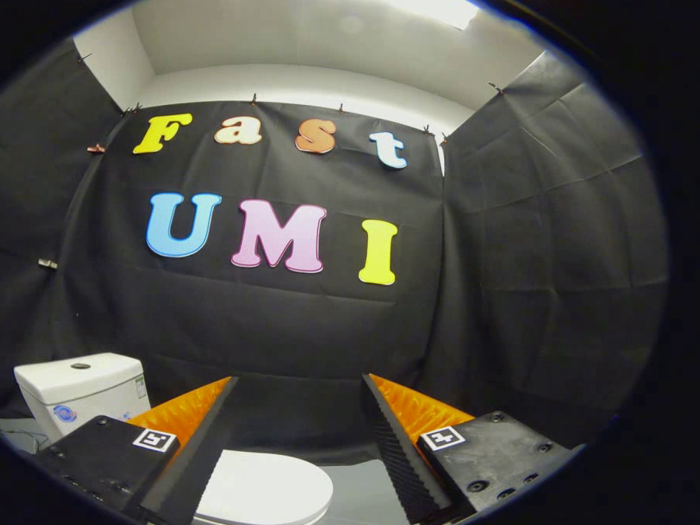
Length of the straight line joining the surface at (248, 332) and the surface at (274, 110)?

1.298 meters.

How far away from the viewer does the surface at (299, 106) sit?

1.171 meters.

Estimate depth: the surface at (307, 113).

1.173 meters.

